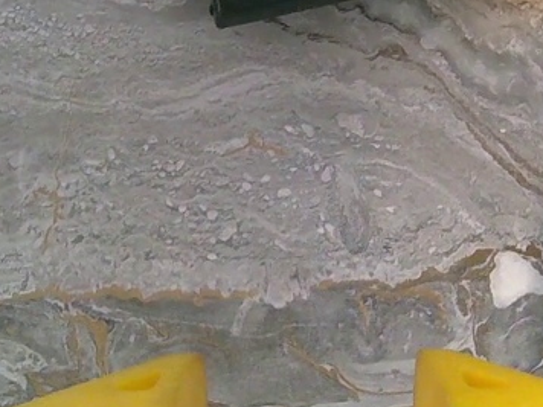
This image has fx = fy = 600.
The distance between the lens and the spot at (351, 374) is 0.186 m.
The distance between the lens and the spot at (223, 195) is 0.196 m.
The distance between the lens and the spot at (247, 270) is 0.191 m.
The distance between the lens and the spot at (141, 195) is 0.194 m.
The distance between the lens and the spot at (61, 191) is 0.192 m.
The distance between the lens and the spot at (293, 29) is 0.215 m.
